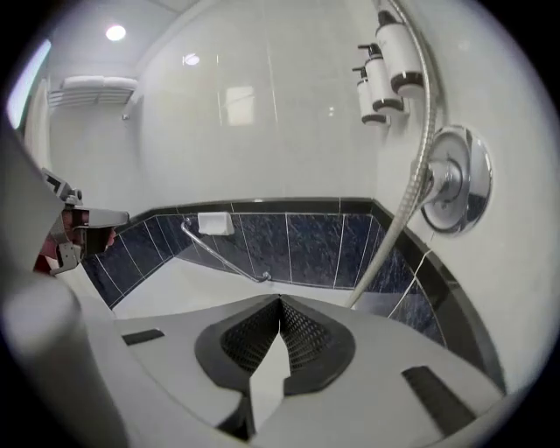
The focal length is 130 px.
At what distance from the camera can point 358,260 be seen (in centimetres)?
54.1

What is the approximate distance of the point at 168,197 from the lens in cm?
72.2

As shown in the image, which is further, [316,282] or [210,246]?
[210,246]

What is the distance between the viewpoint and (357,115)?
1.024ft

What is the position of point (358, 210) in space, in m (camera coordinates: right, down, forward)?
(0.282, -0.063, 0.451)

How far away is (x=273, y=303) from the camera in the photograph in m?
0.098

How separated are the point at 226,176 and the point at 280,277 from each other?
595 millimetres

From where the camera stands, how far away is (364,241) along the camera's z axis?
1.629ft

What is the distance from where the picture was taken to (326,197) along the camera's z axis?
46.5cm

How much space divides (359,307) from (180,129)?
120.7 cm

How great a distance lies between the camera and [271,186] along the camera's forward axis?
19.94 inches

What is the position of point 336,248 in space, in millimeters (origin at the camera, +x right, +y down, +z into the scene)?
(235, 95, 548)

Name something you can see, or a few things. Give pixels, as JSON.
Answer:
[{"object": "hose", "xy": [411, 192]}]

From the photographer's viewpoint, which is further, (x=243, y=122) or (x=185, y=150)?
(x=185, y=150)

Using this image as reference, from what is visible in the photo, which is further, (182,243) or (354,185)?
(182,243)

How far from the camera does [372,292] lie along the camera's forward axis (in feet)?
1.215

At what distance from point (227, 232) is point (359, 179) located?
2.044ft

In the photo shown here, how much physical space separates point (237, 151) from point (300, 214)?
36.2cm
